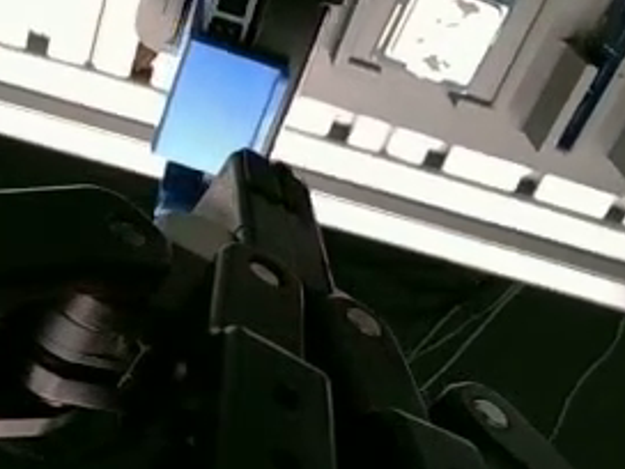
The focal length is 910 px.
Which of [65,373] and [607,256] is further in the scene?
[607,256]

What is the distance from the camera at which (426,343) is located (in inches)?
58.18

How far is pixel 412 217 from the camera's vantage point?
0.38m

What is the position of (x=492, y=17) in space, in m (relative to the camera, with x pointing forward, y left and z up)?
(0.322, -0.060, 0.073)

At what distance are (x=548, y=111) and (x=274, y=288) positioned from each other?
0.793 ft

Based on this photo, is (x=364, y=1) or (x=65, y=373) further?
(x=364, y=1)

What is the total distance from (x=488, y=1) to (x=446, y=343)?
119.9 cm

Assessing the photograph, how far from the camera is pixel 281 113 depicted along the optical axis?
0.19m

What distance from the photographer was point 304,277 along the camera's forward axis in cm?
13.1

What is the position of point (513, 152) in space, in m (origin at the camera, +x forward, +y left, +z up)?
(0.362, -0.075, 0.031)

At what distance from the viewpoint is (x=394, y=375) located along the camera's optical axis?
0.393 ft

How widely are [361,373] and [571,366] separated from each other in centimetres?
148.3

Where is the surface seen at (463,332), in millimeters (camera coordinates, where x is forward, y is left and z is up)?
(1474, -233, -156)

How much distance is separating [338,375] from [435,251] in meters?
0.28

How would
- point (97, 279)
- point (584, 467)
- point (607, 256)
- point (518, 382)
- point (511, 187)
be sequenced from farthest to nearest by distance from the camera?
point (584, 467)
point (518, 382)
point (607, 256)
point (511, 187)
point (97, 279)

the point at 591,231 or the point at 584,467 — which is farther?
the point at 584,467

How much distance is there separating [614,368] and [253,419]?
154.3 centimetres

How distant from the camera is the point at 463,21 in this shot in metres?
0.32

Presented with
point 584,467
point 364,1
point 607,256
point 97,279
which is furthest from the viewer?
point 584,467

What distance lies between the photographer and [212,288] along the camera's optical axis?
113mm

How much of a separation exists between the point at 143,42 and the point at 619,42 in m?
0.16

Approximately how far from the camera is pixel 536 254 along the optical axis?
395 mm

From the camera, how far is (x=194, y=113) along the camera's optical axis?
0.18m
